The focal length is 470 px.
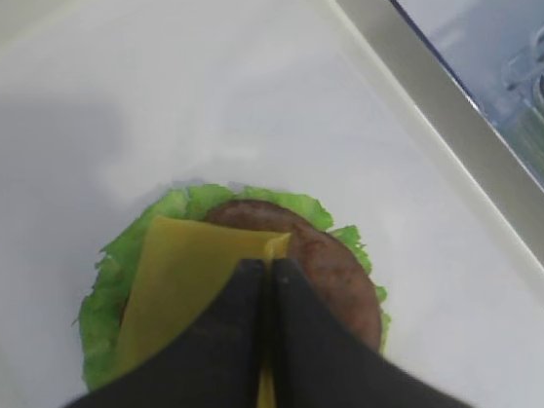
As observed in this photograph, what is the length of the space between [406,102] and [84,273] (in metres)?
0.17

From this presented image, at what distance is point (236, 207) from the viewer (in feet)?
0.57

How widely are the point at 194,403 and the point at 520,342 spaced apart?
0.18 metres

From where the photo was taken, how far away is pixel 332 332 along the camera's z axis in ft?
0.27

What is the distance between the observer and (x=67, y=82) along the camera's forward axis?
23.0cm

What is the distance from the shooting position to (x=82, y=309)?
189 millimetres

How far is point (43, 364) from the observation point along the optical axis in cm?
20.7

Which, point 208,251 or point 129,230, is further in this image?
point 129,230

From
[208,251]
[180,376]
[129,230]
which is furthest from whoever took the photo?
[129,230]

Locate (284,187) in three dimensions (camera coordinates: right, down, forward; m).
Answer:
(0.006, -0.008, 0.216)

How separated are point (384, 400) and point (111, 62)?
0.22m

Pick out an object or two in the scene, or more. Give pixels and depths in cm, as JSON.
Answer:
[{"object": "brown patty", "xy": [330, 272], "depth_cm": 16.8}]

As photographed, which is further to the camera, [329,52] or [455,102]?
[329,52]

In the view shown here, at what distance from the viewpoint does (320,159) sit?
217mm

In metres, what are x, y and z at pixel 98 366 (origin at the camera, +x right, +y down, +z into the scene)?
(-0.066, 0.062, 0.183)

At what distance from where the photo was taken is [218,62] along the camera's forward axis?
228 millimetres

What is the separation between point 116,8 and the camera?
0.774 ft

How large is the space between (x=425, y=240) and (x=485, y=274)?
2.8 cm
